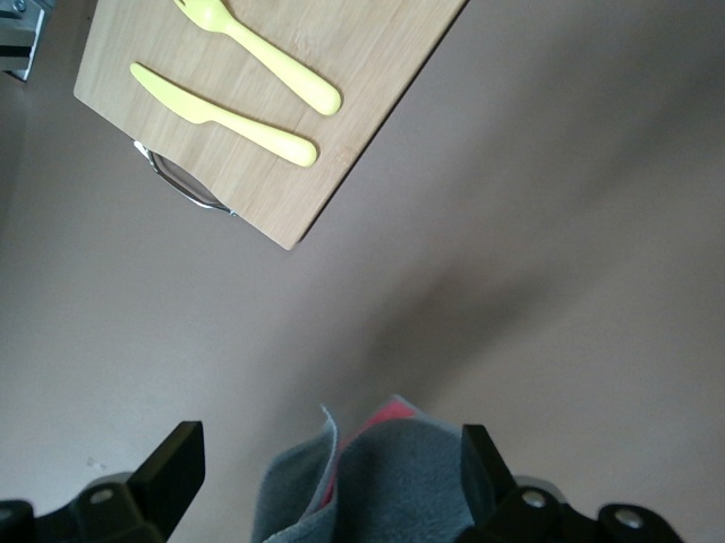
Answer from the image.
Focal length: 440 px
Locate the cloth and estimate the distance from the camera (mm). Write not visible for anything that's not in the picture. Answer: (x=363, y=481), 182 millimetres
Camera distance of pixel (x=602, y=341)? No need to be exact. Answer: 401 millimetres.
